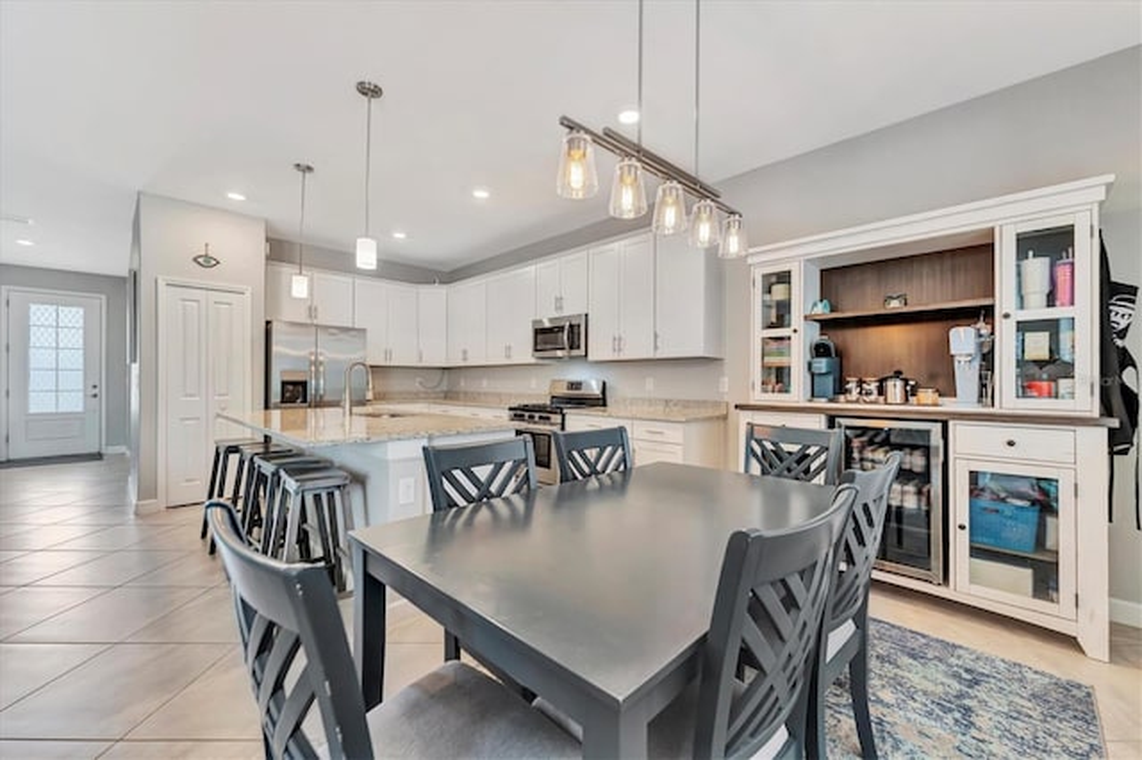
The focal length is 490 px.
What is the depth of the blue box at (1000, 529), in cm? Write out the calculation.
Opposite edges: (969, 525), (1039, 525)
True size: about 33.9 cm
Apparent size = 1039 - 969 = 70 px
Distance = focal length * true size / apparent size = 490 * 33.9 / 70 = 237.3 cm
